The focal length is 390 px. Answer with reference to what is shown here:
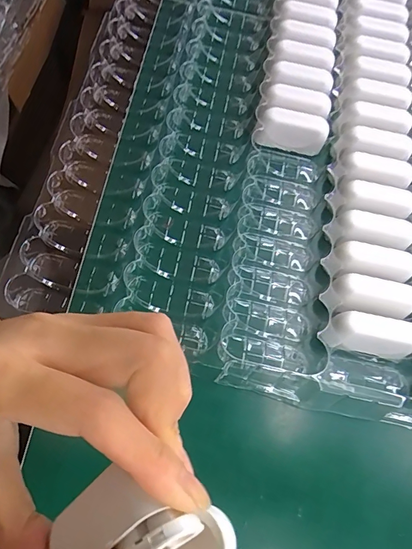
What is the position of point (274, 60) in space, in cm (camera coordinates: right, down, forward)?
(5.8, -19.9, 41.3)

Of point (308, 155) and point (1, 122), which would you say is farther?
point (1, 122)

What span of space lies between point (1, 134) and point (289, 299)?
33.76 inches

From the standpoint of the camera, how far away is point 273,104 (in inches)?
15.12

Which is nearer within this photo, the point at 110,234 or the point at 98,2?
the point at 110,234

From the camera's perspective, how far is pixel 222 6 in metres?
0.470

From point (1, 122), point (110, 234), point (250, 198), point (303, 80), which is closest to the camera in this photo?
point (110, 234)

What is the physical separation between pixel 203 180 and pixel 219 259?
0.263 ft

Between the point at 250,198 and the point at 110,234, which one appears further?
the point at 250,198

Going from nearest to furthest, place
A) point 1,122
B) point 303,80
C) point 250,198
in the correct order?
point 250,198 → point 303,80 → point 1,122

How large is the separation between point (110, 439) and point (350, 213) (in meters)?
0.285

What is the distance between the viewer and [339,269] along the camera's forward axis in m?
0.318

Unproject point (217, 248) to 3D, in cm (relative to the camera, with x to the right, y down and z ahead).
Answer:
(0.5, -1.8, 32.9)

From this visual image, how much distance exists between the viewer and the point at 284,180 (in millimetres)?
376

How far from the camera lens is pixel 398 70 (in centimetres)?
43.2

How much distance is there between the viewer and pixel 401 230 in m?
0.342

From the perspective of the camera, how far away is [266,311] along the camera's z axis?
0.312 meters

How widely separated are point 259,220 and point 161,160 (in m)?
0.097

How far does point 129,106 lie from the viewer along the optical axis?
37.8 cm

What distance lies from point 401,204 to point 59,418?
329 mm

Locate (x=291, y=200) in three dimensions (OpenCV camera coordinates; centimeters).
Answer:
(7.0, -6.1, 37.1)

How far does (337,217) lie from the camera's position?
0.339m

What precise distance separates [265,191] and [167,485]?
28.9 cm
